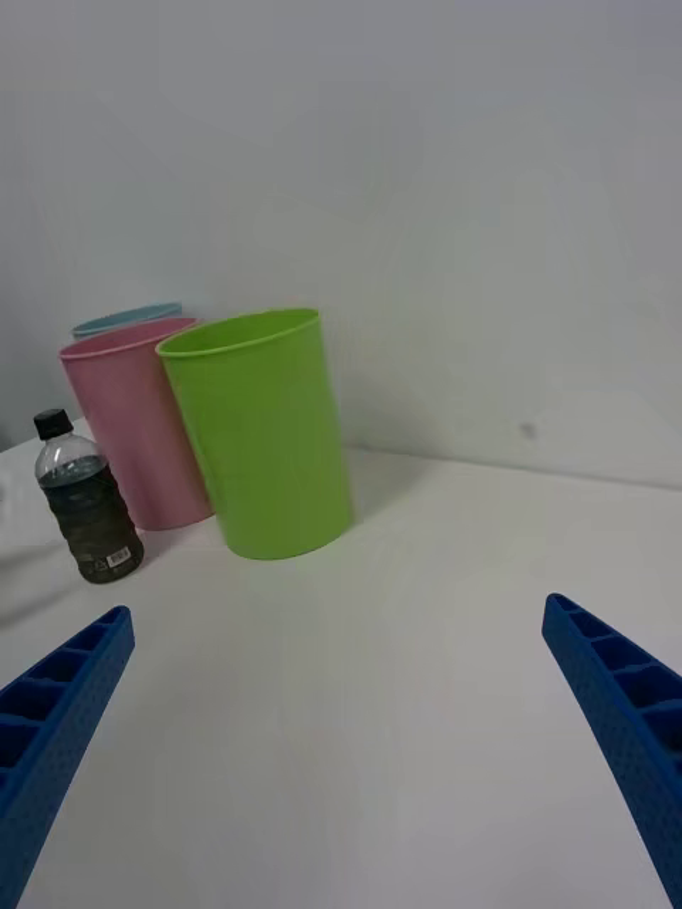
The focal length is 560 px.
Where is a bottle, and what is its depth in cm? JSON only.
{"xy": [88, 506], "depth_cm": 54.8}
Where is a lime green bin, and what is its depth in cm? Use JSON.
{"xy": [259, 412], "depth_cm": 49.3}
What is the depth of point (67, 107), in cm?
75.5
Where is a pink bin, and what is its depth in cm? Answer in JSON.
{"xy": [128, 402], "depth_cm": 58.8}
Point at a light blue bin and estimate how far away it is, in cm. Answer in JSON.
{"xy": [176, 307], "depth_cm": 78.2}
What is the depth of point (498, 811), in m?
0.301
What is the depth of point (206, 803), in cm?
34.8
